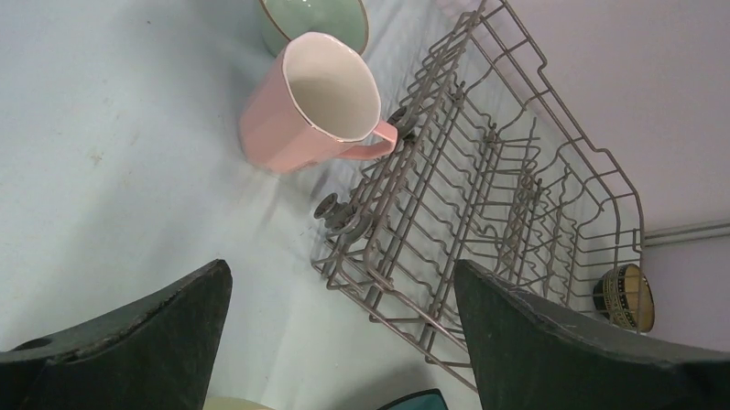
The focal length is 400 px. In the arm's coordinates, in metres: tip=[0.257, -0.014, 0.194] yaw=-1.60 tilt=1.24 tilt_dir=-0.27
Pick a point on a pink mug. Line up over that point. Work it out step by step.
Pink mug: pixel (302, 118)
Going straight down, the gripper lands at: (199, 301)
Gap right in the image: about 0.026 m
Gap up in the image: about 0.111 m
Image right, in the arm's axes = (cos(yaw), sin(yaw)) = (cos(-1.60), sin(-1.60)) = (-0.029, -1.000)
Image up, in the arm's axes = (-sin(yaw), cos(yaw)) = (1.000, -0.029)
Move = gap right * image right + gap up * image up = 0.026 * (-0.029, -1.000) + 0.111 * (1.000, -0.029) = (0.110, -0.029) m
New position = tip + move = (0.257, -0.014) + (0.110, -0.029) = (0.367, -0.043) m
Distance to move = sqrt(0.110^2 + (-0.029)^2) = 0.114 m
Lined up before moving (within 0.02 m)? 0.114 >= 0.02, so no
